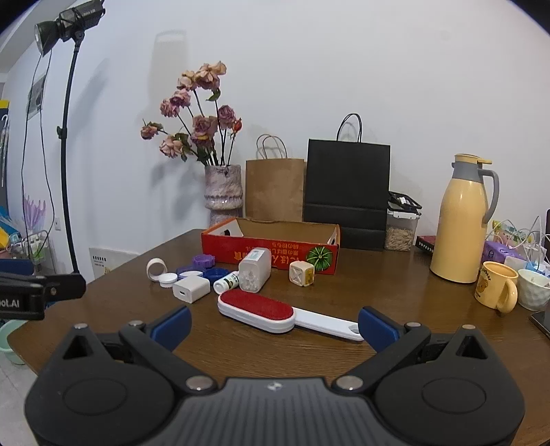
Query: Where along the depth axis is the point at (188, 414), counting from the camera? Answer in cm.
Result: 4.3
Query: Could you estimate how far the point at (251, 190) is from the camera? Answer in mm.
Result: 855
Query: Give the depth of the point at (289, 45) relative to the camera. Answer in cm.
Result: 70.9
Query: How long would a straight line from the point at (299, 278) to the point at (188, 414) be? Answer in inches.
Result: 18.4
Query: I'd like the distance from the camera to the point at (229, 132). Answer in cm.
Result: 85.4
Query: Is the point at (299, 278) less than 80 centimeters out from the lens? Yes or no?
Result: yes
